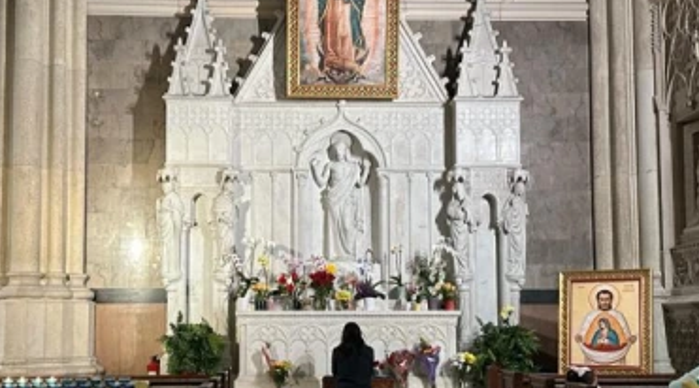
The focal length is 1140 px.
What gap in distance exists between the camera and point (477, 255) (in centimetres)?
1397

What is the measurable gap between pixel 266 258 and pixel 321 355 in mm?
1314

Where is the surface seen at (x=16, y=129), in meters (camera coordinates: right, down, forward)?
(-3.76, -0.73, 12.86)

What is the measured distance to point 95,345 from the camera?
13.9m

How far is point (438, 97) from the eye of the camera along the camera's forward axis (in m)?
14.2

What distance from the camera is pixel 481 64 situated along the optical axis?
46.5 ft

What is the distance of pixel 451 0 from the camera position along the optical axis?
14.7 m

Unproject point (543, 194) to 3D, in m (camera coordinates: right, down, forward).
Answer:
(2.47, 0.01, 14.42)

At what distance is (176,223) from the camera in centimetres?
1359

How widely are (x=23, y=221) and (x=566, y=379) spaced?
6902 mm

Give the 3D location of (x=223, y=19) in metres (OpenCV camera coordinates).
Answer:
(-1.62, -2.24, 14.65)

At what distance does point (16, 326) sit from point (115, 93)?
3431 millimetres

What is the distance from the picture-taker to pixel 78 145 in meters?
13.7

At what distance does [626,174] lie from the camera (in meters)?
13.8

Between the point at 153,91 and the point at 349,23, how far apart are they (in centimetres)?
263

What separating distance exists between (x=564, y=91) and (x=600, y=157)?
100cm

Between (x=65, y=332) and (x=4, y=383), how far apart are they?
7.21m

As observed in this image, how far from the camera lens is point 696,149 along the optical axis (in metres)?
12.9
